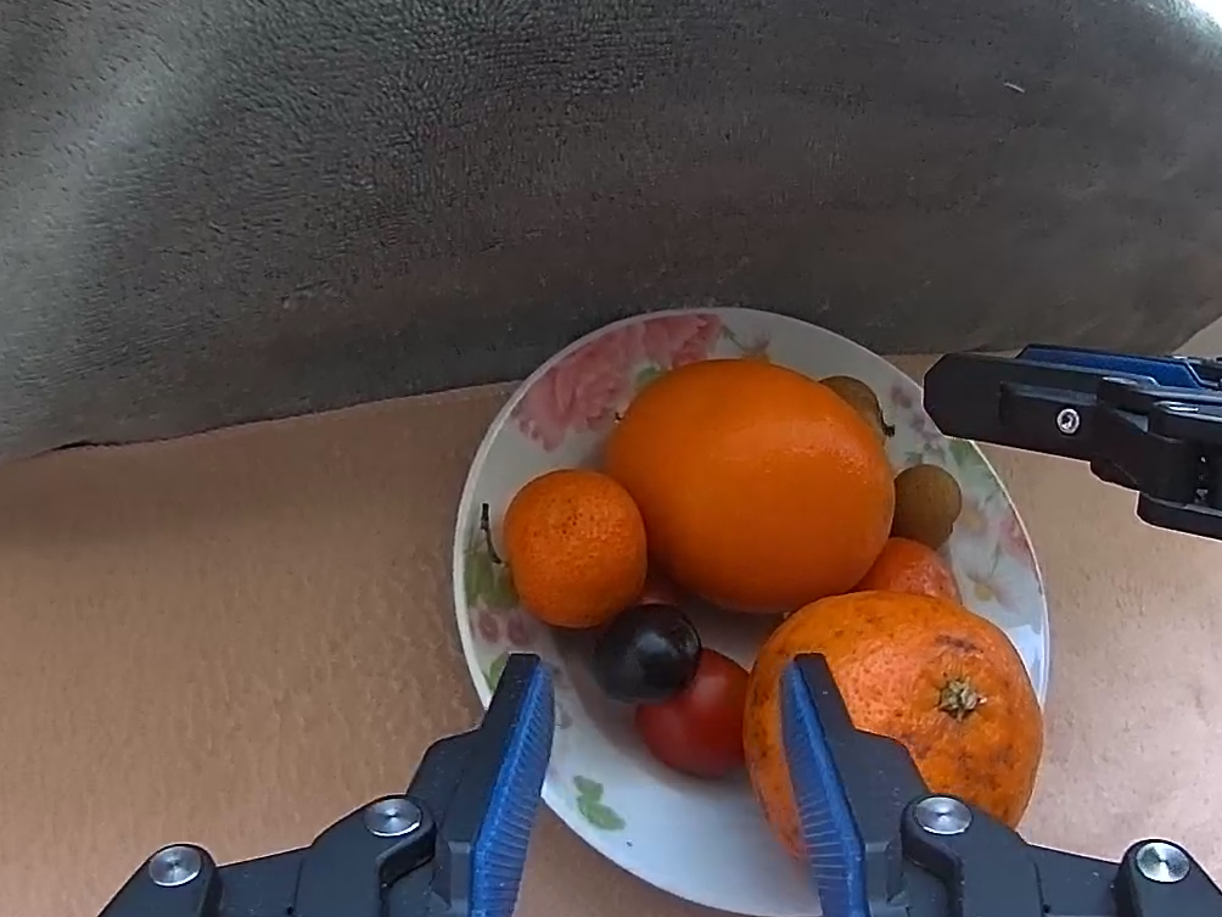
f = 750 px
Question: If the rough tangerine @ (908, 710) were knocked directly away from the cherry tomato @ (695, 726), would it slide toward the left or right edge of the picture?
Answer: Right.

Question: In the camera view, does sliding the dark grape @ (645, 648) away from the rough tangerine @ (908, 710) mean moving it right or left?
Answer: Left.

